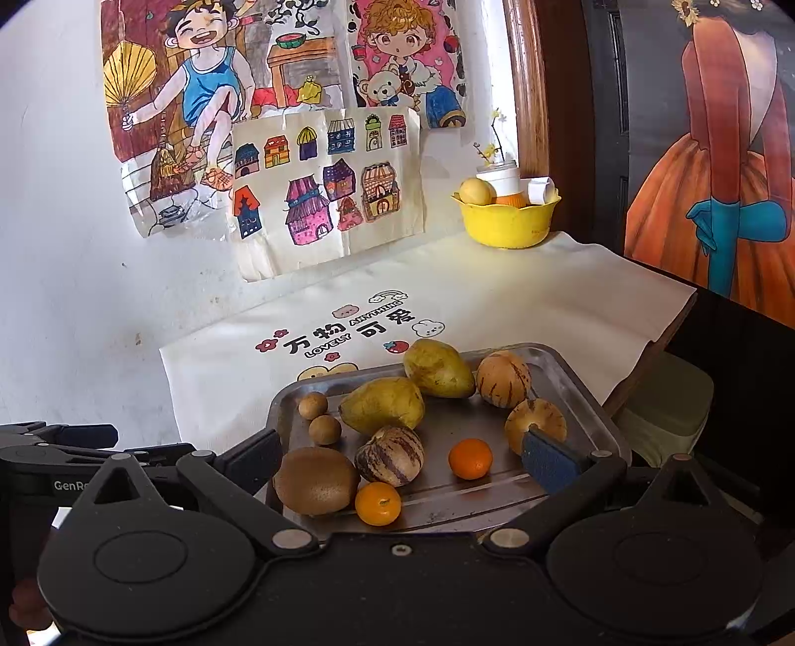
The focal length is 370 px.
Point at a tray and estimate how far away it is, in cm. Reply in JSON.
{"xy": [437, 503], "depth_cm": 25.9}
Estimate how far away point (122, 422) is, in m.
0.503
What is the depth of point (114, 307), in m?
0.437
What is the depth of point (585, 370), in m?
0.364
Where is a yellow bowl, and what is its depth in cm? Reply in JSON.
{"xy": [495, 225], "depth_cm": 61.6}
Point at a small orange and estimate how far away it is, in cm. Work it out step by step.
Position in the image: (470, 458)
Endpoints: (449, 466), (491, 452)
Apparent size = sqrt((491 - 449)**2 + (466 - 452)**2) = 44 px
Actual size ~ 3.4 cm
Distance = focal length * actual size / apparent size = 370 * 3.4 / 44 = 28.6 cm
